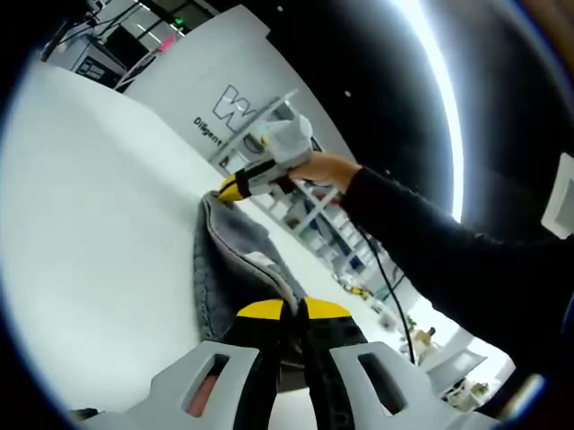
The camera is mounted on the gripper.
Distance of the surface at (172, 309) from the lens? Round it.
4in
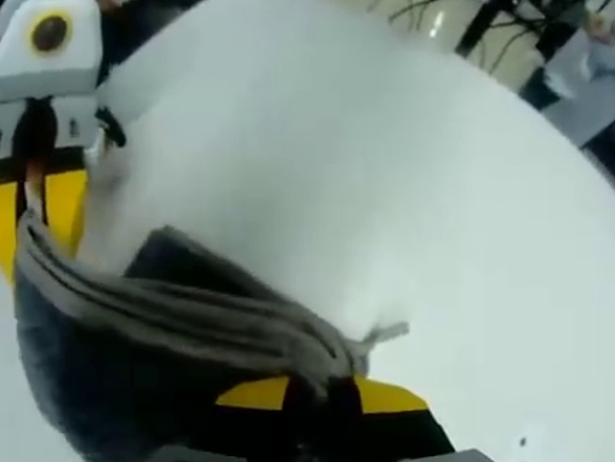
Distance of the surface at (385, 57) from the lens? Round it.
14in
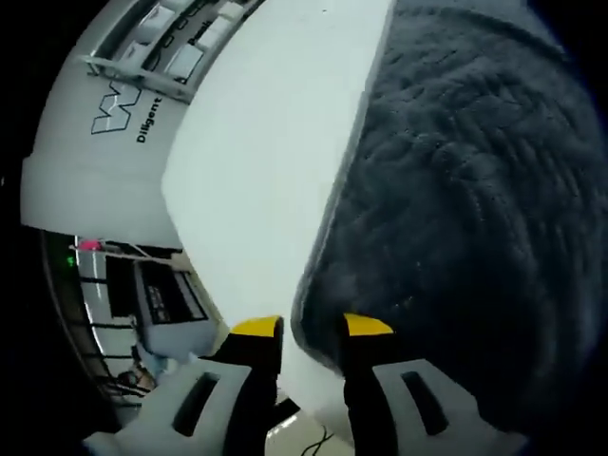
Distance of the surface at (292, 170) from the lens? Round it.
7in
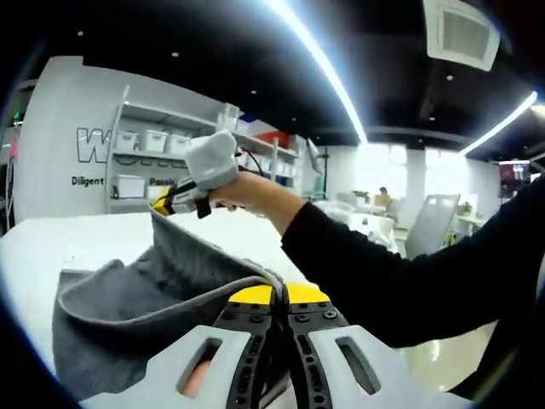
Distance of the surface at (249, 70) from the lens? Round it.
92in
